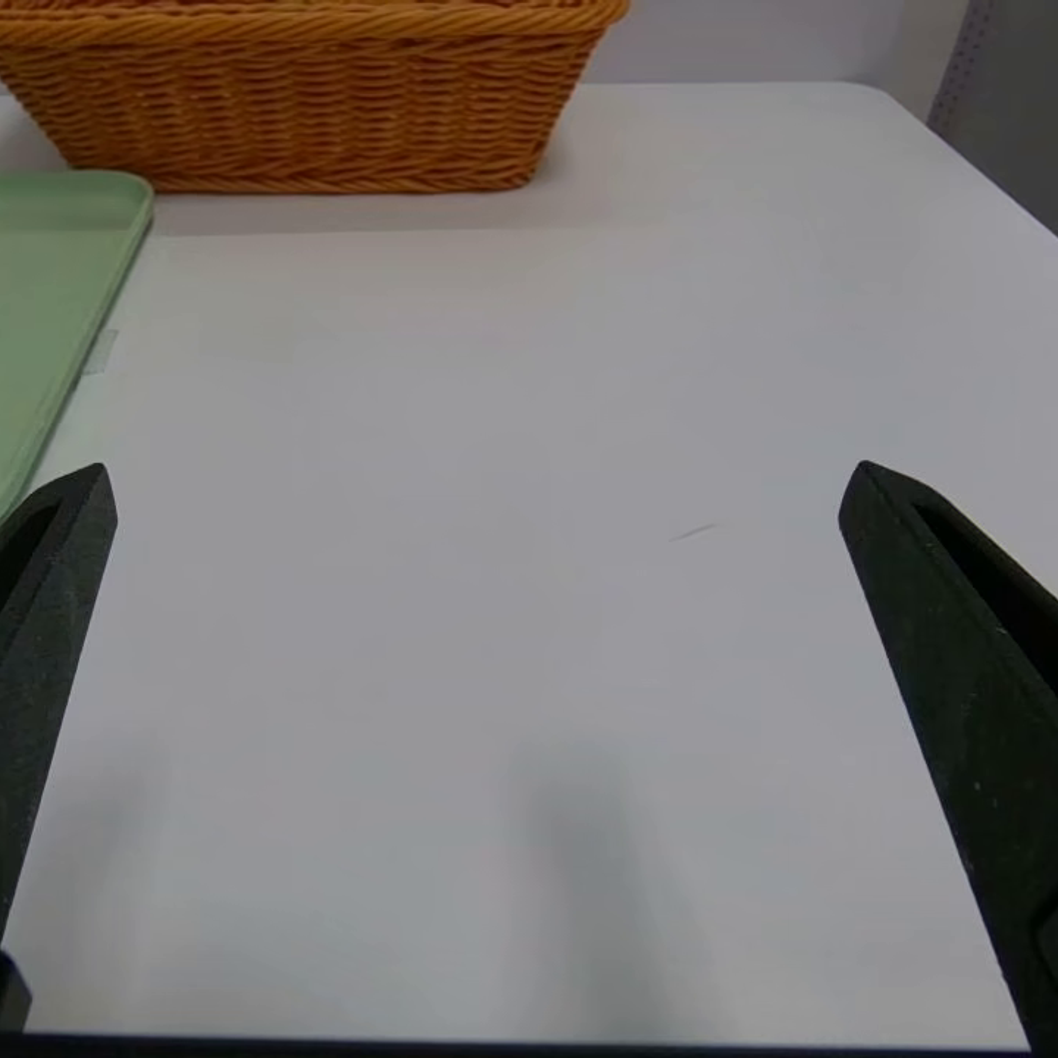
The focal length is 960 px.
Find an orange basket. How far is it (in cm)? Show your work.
Pixel: (322, 97)
Endpoints: (15, 96), (567, 96)
Apparent size = 567 - 15 = 552 px
Physical size ≈ 24.2 cm
Depth = focal length × physical size / apparent size = 960 × 24.2 / 552 = 42.1 cm
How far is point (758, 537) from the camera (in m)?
0.271
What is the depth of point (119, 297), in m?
0.381
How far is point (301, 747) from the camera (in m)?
0.220
